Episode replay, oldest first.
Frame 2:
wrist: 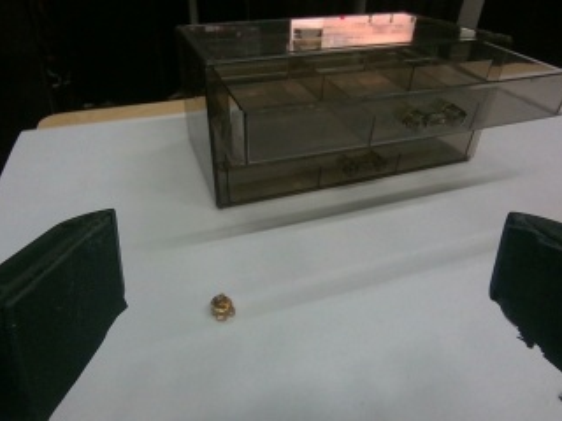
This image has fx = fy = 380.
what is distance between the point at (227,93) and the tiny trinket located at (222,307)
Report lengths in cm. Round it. approximately 11 cm
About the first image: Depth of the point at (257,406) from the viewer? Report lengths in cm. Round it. approximately 17 cm
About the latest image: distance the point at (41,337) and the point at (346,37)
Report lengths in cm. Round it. approximately 34 cm
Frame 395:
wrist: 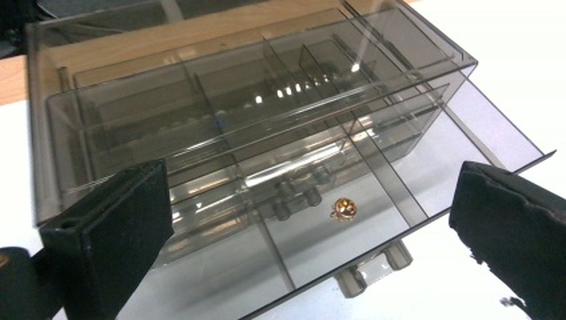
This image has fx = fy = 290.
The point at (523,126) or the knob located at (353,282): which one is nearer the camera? the knob located at (353,282)
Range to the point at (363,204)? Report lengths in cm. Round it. approximately 23 cm
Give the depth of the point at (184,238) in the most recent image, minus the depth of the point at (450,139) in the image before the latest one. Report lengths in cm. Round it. -14 cm
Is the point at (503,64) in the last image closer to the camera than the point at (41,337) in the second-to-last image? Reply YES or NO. NO
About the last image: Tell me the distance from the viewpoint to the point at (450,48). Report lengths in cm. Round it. approximately 18 cm
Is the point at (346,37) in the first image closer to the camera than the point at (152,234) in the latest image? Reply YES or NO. NO
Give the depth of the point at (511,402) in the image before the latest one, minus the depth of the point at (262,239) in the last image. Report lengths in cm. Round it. -4 cm
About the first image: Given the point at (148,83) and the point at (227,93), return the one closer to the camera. the point at (227,93)
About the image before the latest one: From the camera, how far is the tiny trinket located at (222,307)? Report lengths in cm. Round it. approximately 21 cm
